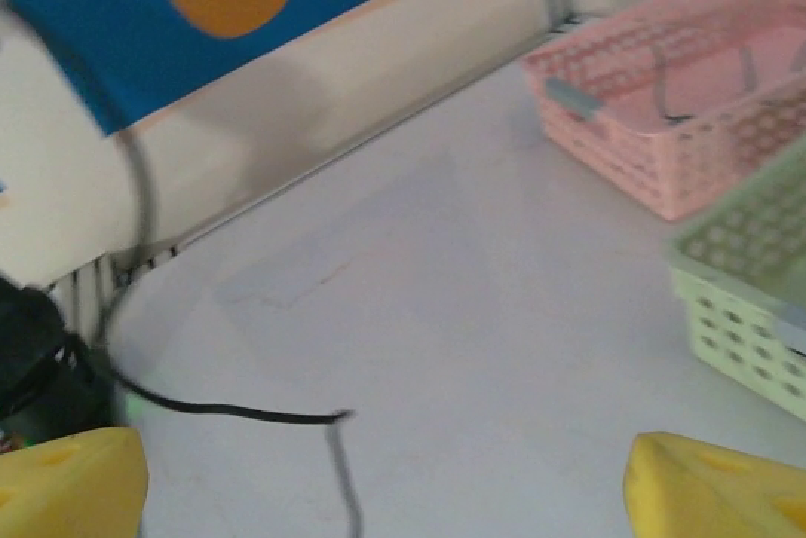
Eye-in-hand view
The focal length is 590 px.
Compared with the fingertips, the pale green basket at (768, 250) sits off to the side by 22 cm to the right.
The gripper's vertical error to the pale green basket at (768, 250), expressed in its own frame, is 8 cm down.
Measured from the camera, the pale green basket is 33 cm away.
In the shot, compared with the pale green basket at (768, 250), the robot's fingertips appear lower.
